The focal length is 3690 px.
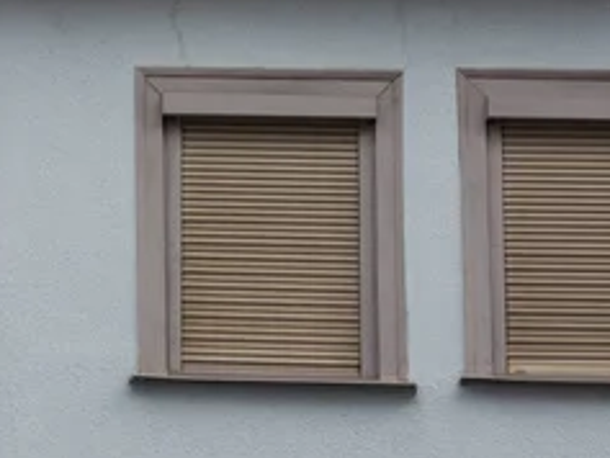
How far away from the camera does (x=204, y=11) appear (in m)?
18.0

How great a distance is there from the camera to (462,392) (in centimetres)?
1752

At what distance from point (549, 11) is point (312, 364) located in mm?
2114

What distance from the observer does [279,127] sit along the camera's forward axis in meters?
17.9

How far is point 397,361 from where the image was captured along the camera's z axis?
17533mm

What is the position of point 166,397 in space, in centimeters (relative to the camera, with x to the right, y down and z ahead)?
(-65, 79, 1741)

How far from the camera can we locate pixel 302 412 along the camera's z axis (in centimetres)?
1743

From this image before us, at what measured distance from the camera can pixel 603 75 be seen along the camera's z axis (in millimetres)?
17941

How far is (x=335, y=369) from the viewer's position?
1761cm

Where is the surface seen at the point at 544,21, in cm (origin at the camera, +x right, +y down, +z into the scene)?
(117, -101, 1803)

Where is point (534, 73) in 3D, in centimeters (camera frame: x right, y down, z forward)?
(111, -75, 1792)

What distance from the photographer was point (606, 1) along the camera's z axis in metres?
18.1

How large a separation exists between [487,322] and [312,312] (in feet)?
2.74

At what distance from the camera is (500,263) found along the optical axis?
1776cm

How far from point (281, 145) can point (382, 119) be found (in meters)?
0.50

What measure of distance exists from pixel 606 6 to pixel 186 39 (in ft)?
6.77

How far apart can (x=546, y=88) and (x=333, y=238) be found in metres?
1.27

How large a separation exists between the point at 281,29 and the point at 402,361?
1.75 metres
